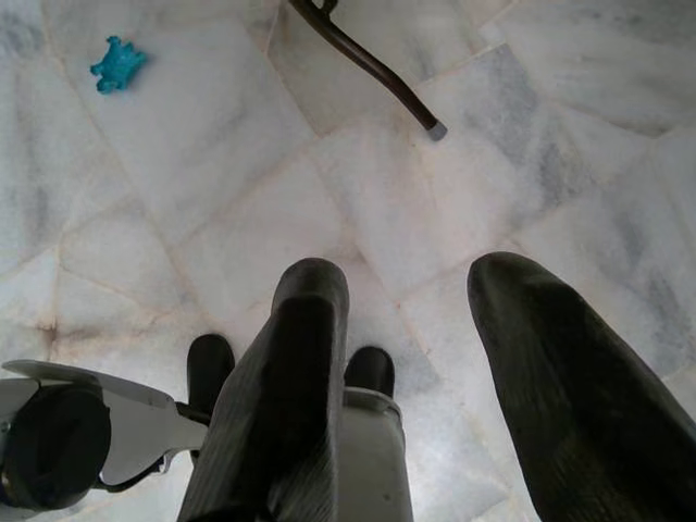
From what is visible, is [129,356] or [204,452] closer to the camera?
[204,452]

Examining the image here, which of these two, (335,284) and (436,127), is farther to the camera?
(436,127)

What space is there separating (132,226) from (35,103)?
25.1 centimetres

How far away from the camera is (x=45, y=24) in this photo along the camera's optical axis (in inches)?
27.43

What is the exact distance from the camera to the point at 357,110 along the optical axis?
2.221 feet

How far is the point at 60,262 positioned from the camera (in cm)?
66.4

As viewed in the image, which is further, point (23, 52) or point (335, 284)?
point (23, 52)

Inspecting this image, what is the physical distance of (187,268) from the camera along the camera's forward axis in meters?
0.658

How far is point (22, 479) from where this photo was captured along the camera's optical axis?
27.2 cm

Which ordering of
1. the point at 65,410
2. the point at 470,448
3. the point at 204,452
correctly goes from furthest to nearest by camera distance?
1. the point at 470,448
2. the point at 65,410
3. the point at 204,452

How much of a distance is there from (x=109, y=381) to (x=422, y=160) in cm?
49.9

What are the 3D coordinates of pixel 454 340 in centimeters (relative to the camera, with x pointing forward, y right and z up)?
(63.9, 15.2, -12.1)

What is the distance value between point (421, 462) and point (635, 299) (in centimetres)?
39.0

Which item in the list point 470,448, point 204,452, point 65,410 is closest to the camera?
point 204,452

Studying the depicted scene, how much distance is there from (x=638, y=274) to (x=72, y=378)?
709 millimetres

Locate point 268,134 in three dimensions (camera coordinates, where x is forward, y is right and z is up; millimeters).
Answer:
(676, -123, 188)

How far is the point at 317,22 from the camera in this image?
54.0cm

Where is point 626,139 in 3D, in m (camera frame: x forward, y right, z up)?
(0.665, 0.420, 0.177)

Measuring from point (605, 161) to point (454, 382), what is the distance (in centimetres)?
40.0

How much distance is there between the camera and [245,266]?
658mm

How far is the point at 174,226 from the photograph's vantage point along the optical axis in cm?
66.4

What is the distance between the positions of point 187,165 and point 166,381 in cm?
32.3

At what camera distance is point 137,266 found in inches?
26.01
